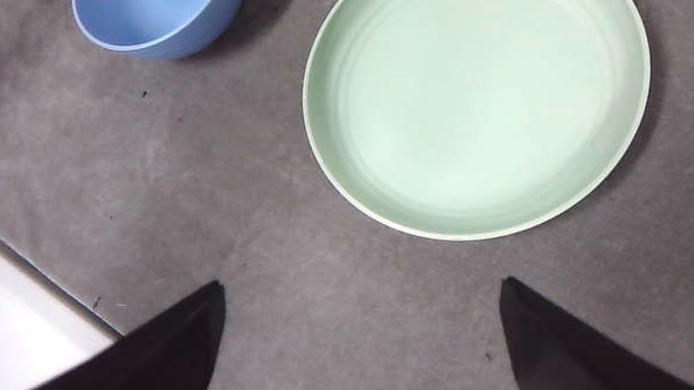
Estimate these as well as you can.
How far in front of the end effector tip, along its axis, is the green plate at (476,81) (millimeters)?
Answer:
226 millimeters
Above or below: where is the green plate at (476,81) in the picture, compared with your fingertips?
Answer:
above
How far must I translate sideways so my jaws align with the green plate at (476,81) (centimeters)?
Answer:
right: 7.1 centimeters
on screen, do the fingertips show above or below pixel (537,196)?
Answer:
below
